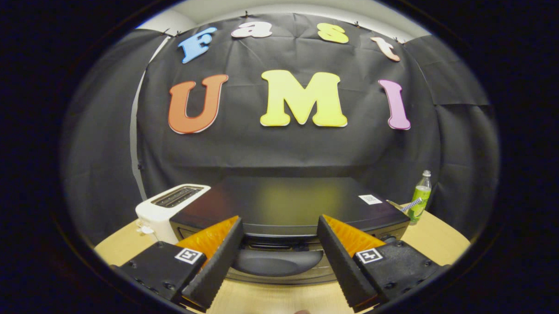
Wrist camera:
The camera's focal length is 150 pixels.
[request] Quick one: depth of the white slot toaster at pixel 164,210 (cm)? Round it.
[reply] 19 cm
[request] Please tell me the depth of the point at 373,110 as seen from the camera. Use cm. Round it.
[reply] 54 cm
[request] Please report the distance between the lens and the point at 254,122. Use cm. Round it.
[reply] 55 cm
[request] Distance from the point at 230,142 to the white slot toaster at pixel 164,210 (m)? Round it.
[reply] 0.40 m
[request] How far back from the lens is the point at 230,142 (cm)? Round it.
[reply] 55 cm
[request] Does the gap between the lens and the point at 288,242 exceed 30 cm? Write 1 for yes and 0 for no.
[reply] 0
